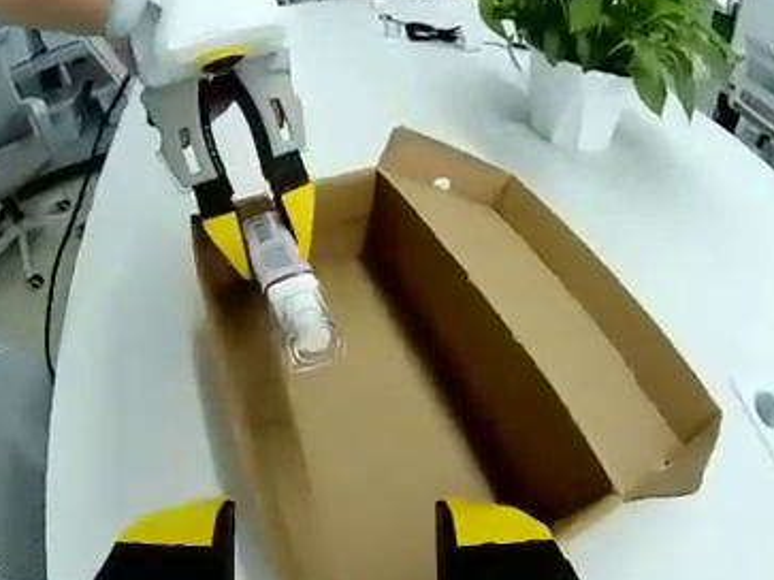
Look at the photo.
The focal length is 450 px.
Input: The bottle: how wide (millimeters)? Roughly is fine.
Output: 28 millimetres.
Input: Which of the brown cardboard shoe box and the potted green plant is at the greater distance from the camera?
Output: The potted green plant.
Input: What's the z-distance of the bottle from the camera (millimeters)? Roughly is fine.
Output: 209 millimetres.
